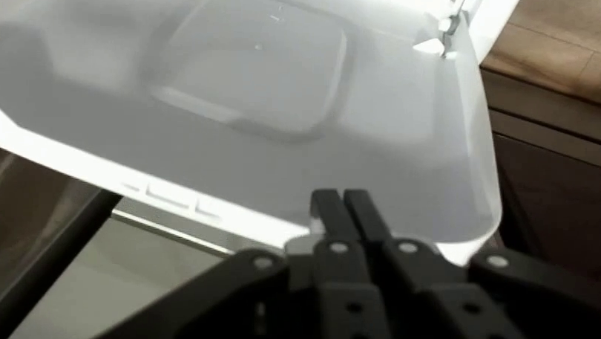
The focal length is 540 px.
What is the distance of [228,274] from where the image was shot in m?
0.115

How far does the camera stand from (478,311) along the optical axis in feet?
0.328

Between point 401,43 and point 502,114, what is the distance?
0.405 m

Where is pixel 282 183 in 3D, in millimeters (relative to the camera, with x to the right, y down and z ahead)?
(-9, 6, 246)

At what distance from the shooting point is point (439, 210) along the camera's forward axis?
0.842ft

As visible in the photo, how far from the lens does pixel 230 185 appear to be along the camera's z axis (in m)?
0.233

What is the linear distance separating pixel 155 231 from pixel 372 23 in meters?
0.220

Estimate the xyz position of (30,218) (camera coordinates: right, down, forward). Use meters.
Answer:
(-0.167, 0.030, 0.322)

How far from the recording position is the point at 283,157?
0.262 metres

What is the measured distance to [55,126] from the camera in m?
0.223

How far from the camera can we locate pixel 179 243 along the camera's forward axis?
35.0 cm

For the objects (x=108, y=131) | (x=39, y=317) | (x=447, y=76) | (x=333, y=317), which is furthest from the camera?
(x=447, y=76)

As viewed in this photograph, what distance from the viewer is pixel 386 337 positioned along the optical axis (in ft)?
0.293

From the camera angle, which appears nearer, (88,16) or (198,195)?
(198,195)

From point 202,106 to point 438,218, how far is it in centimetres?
12.7

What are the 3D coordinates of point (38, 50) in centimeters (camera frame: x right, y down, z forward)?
(-13.3, -6.1, 26.7)

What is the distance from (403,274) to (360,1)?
0.357m

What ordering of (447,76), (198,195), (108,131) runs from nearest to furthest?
(198,195), (108,131), (447,76)

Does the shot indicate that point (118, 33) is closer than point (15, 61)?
No

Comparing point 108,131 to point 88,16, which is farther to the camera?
point 88,16

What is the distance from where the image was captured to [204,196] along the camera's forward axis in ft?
0.677

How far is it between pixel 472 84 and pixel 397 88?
0.145ft
